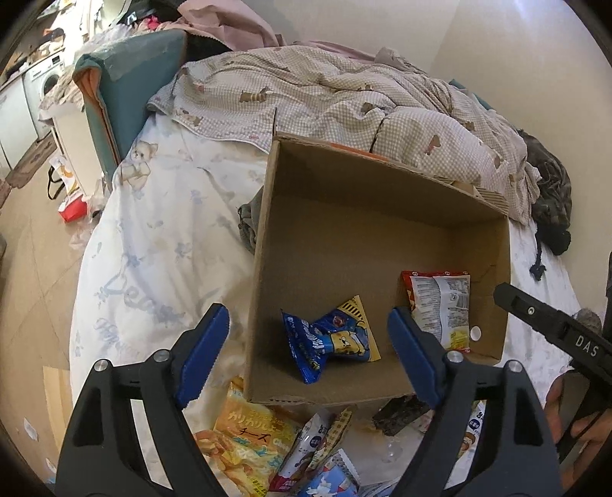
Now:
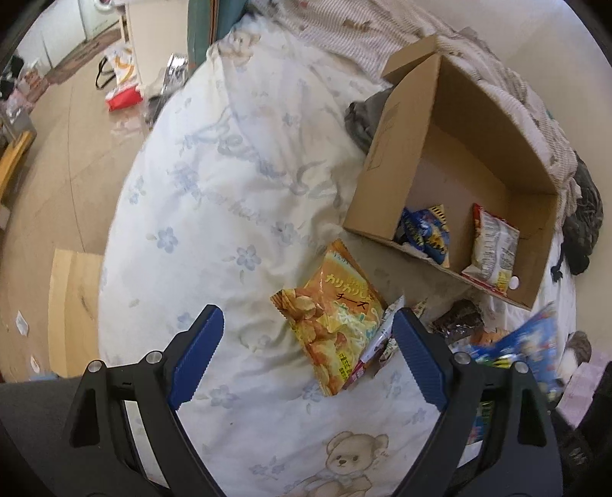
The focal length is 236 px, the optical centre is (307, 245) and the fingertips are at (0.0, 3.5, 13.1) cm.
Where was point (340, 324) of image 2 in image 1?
[241, 458]
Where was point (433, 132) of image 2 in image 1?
[326, 212]
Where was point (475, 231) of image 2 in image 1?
[410, 304]
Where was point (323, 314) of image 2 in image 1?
[225, 451]
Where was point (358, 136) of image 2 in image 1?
[251, 246]
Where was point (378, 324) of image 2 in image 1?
[285, 450]
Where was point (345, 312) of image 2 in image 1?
[244, 448]
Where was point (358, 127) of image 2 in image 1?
[250, 234]
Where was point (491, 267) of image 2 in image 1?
[437, 336]
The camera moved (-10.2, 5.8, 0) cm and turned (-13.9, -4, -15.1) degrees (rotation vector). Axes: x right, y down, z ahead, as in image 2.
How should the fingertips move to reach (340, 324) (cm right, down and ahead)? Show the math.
In image 1: (241, 458)
Lens distortion: too large to triangulate
Estimated depth ≈ 16.0 cm
Right of the camera ≈ 2.3 cm
Down from the camera ≈ 5.6 cm
Offset = (right, down, depth) − fingertips = (2.3, 5.6, 16.0) − (0.0, 3.5, 13.1) = (2.3, 2.1, 2.9) cm
Between the fingers? no
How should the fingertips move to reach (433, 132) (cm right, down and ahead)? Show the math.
In image 1: (326, 212)
Lens distortion: too large to triangulate
Estimated depth ≈ 24.4 cm
Right of the camera ≈ 16.1 cm
Down from the camera ≈ -14.4 cm
Offset = (right, down, depth) − fingertips = (16.1, -14.4, 24.4) − (0.0, 3.5, 13.1) = (16.1, -17.9, 11.3) cm
Between the fingers? no
